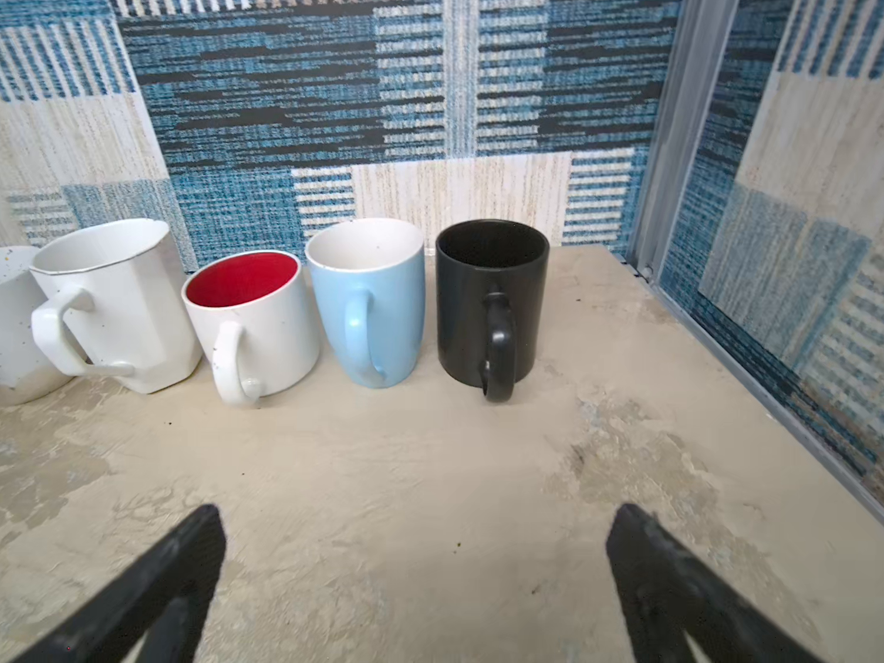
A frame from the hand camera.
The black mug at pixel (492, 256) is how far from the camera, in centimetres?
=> 32.4 centimetres
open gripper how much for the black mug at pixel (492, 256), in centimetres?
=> 7.2 centimetres
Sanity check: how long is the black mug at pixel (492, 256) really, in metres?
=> 0.122 metres
